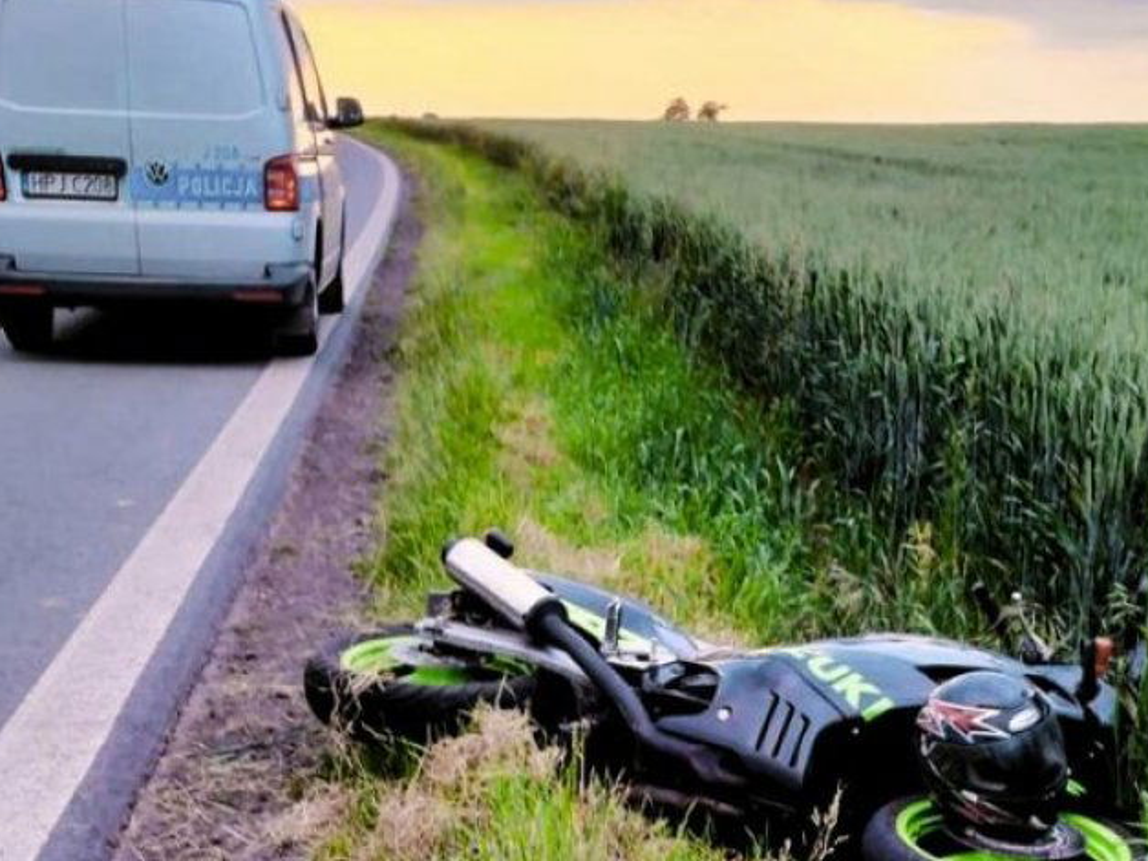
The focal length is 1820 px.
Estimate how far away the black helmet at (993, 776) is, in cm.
309.6
